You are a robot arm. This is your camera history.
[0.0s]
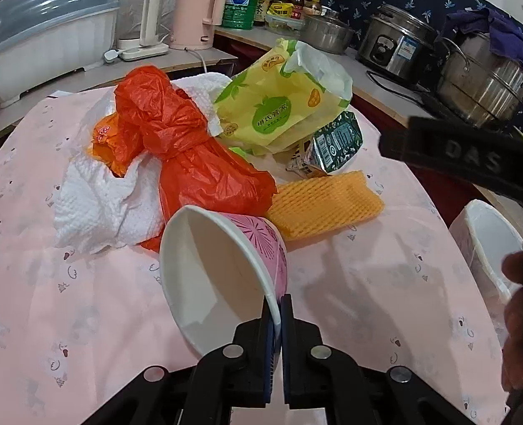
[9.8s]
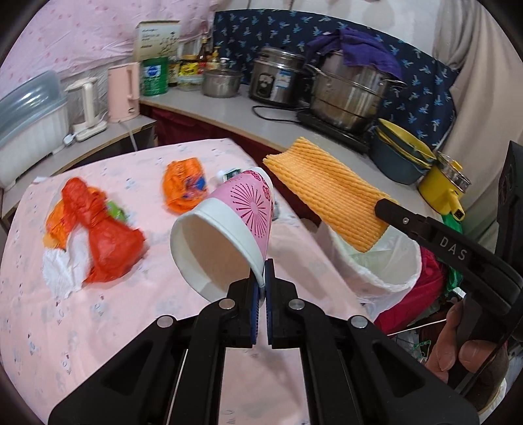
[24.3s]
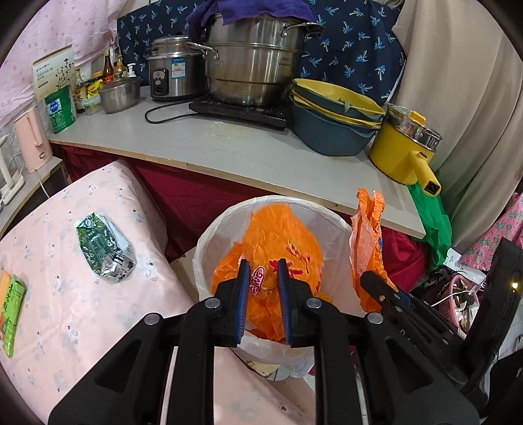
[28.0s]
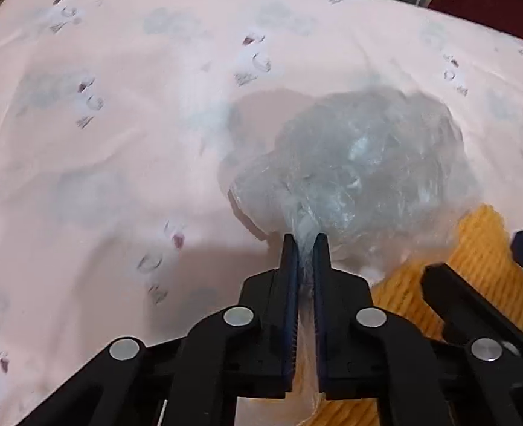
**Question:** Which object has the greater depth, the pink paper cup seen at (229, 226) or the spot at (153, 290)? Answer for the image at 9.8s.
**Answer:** the spot at (153, 290)

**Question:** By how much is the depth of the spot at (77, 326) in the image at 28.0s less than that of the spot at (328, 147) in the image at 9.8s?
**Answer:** 437 millimeters

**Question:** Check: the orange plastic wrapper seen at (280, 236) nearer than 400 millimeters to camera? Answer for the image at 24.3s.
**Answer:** yes

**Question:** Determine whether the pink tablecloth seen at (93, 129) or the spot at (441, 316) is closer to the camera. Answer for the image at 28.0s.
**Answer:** the spot at (441, 316)

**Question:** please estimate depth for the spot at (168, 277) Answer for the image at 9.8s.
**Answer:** 239 millimeters

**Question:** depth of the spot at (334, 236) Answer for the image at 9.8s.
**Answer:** 325 millimeters

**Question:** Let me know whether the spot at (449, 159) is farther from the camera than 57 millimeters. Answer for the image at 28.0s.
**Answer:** yes

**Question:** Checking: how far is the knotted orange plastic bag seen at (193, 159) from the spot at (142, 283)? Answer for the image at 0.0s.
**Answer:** 97 millimeters

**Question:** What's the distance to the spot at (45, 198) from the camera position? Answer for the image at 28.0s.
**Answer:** 149 millimeters

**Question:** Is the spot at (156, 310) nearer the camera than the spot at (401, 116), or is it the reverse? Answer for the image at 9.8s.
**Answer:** the spot at (156, 310)

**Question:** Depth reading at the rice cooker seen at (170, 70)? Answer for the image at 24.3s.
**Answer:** 500 millimeters

